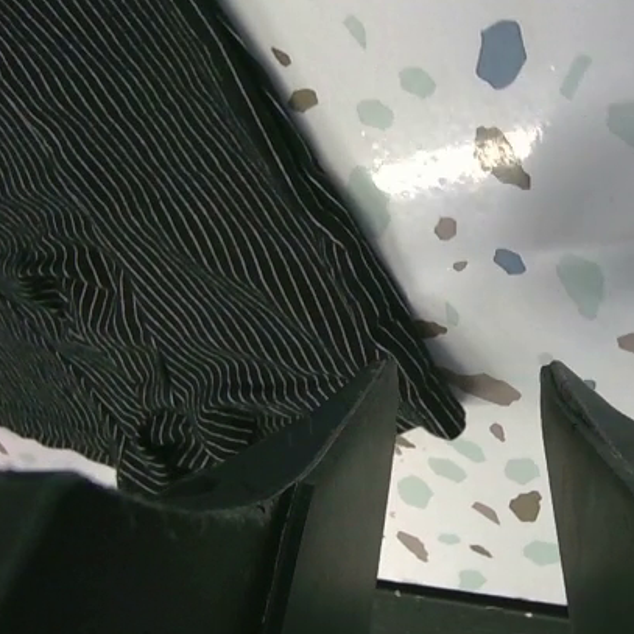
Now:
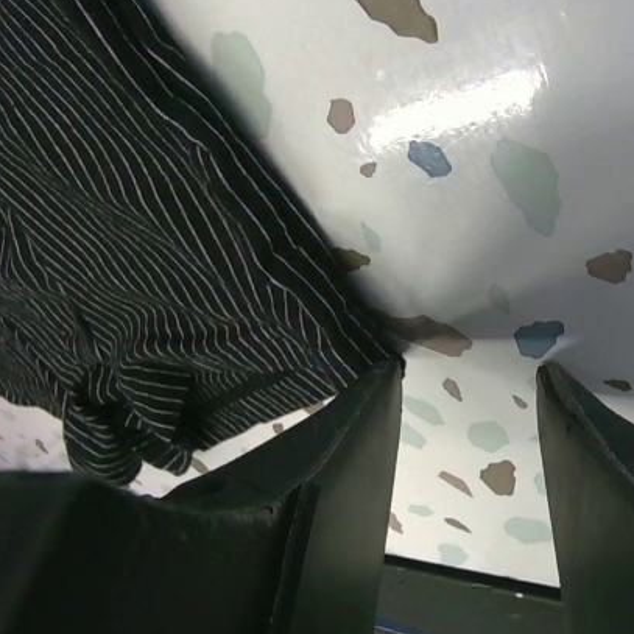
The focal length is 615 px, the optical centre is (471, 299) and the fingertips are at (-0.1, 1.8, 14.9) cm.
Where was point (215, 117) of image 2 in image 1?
[351, 225]
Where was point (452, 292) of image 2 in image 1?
[511, 355]
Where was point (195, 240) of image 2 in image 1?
[303, 310]
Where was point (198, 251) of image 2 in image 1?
[304, 319]
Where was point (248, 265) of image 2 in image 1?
[360, 333]
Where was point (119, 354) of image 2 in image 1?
[199, 400]
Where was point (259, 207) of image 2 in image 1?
[373, 290]
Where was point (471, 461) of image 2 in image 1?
[503, 493]
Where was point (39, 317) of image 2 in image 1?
[116, 366]
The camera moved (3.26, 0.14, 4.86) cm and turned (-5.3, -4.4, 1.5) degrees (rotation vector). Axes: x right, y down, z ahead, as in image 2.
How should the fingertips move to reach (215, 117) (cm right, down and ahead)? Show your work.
Same point in image 1: (351, 225)
Lens distortion: small
With the camera's turn undone = (351, 225) rotated by (5.3, 4.4, -1.5) degrees = (395, 170)
Shift in x = 395 - 215 = 180 px
Pixels from centre = 395 - 471 = -76 px
Depth = (focal length * move right - pixels from centre * move ahead) / shift = (615 * 3.26 - (-76) * 4.86) / 180 = (2004.9 - (-369.36)) / 180 = 2374.26 / 180 = 13.2 cm
Right of the camera = (x - centre x) * depth / focal length = (215 - 471) * 13.2 / 615 = -5.5 cm
Down from the camera = (y - centre y) * depth / focal length = (117 - 299) * 13.2 / 615 = -3.9 cm
Offset = (right, down, depth) - fingertips = (-5.5, -3.9, 13.2) - (-0.1, 1.8, 14.9) = (-5.4, -5.7, -1.7) cm
Would closing now pinch that exact spot? no
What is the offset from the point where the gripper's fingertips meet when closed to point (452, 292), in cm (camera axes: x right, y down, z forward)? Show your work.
Same point in image 1: (511, 355)
Lens distortion: small
With the camera's turn undone = (511, 355) rotated by (5.3, 4.4, -1.5) degrees = (559, 296)
Shift in x = 559 - 452 = 107 px
Pixels from centre = 559 - 471 = 88 px
Depth = (focal length * move right - pixels from centre * move ahead) / shift = (615 * 3.26 - 88 * 4.86) / 107 = (2004.9 - 427.68) / 107 = 1577.22 / 107 = 14.7 cm
Right of the camera = (x - centre x) * depth / focal length = (452 - 471) * 14.7 / 615 = -0.5 cm
Down from the camera = (y - centre y) * depth / focal length = (292 - 299) * 14.7 / 615 = -0.2 cm
Offset = (right, down, depth) - fingertips = (-0.5, -0.2, 14.7) - (-0.1, 1.8, 14.9) = (-0.4, -2.0, -0.2) cm
Would closing now pinch that exact spot? maybe
